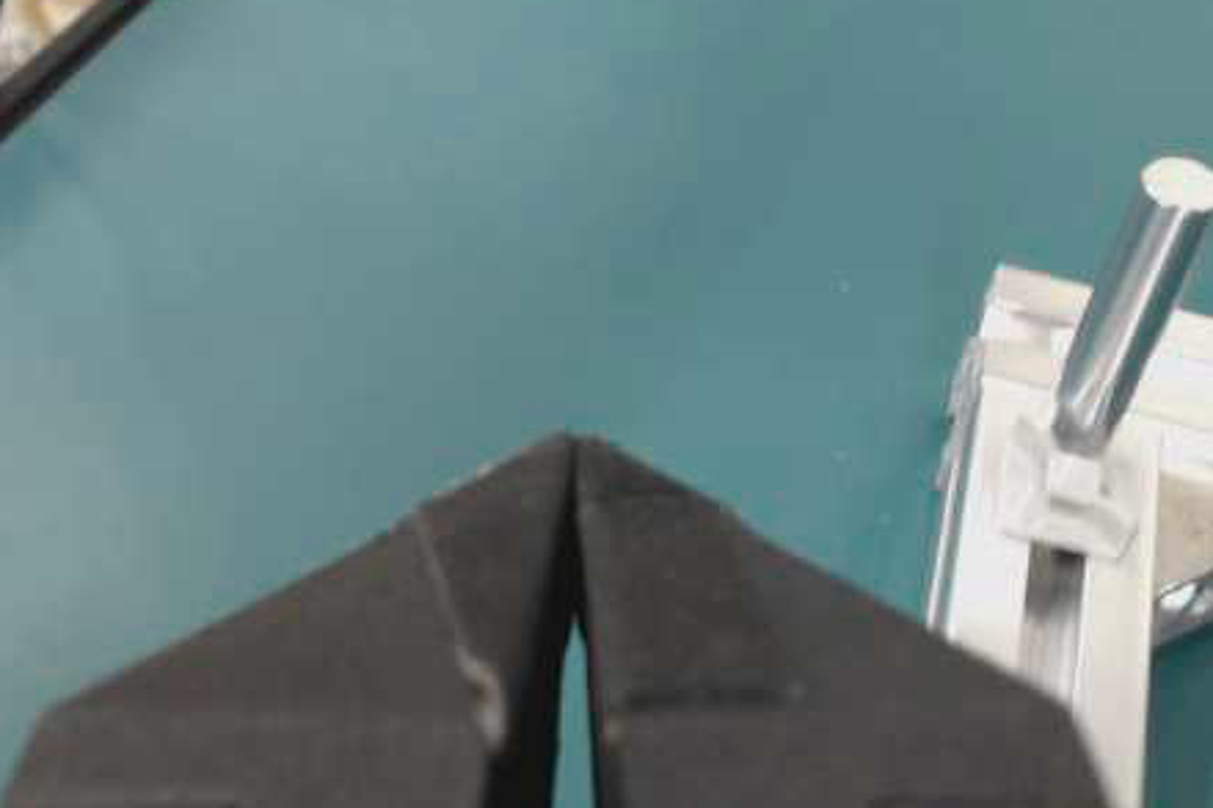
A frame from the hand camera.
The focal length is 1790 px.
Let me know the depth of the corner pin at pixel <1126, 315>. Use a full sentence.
The z-distance from the camera to the corner pin at pixel <1126, 315> is 25.9 cm.
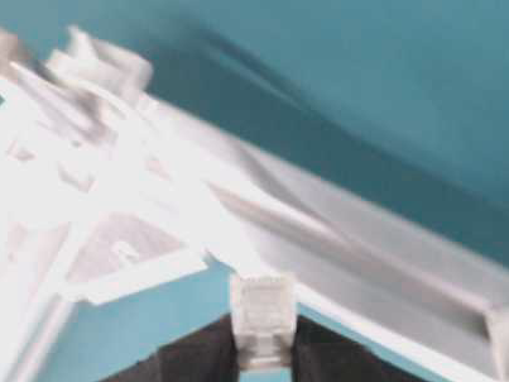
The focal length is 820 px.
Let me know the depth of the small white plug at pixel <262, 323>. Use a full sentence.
The z-distance from the camera to the small white plug at pixel <262, 323> is 14.8 cm.
